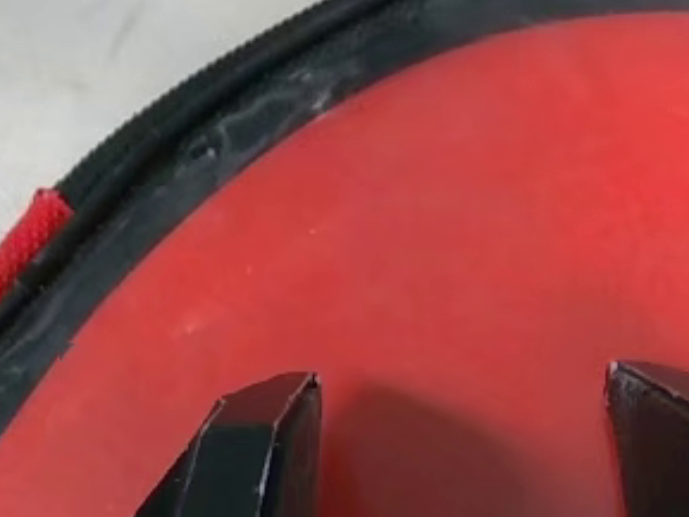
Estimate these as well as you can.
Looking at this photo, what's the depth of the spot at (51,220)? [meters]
Its depth is about 0.116 meters.
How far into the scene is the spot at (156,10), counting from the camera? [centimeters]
The camera is 17.1 centimeters from the spot at (156,10).
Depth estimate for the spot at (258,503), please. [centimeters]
It's about 7.0 centimeters away.
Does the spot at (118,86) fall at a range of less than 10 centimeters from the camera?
No.
